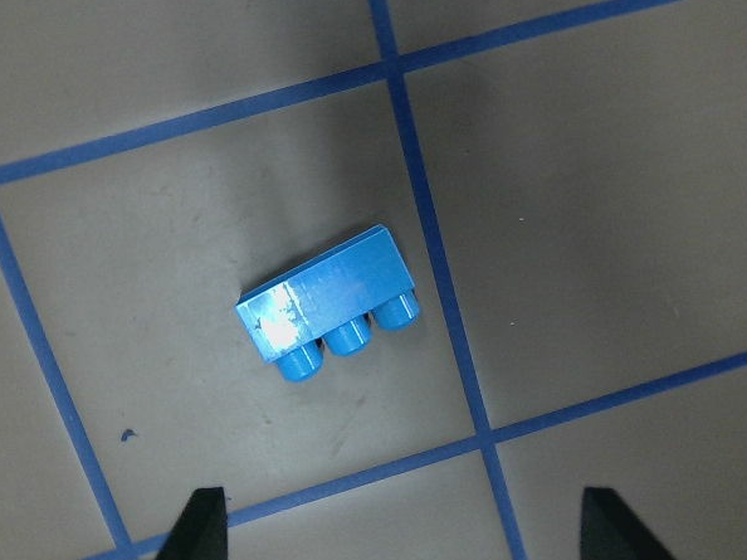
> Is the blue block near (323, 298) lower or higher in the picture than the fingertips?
In the picture, the blue block near (323, 298) appears higher than the fingertips.
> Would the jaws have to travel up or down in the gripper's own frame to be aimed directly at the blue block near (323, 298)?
In the gripper frame, the vertical direction toward the blue block near (323, 298) is up.
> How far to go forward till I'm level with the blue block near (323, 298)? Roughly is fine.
In the pointing direction, the distance still to close between the jaws and the blue block near (323, 298) is 0.17 metres.
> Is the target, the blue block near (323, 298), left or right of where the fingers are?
From the hand's current position, the blue block near (323, 298) is to the left.
